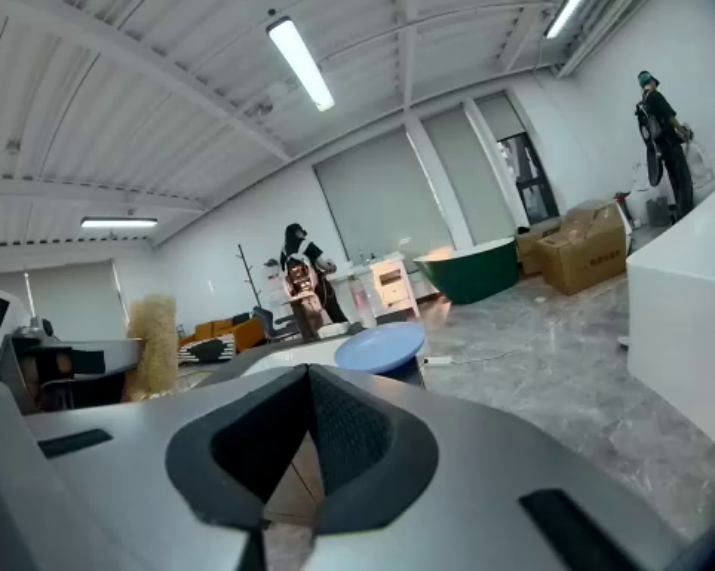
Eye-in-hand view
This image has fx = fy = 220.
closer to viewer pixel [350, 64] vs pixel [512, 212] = pixel [350, 64]
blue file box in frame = No
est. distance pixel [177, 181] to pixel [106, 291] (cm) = 282
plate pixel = [379, 349]
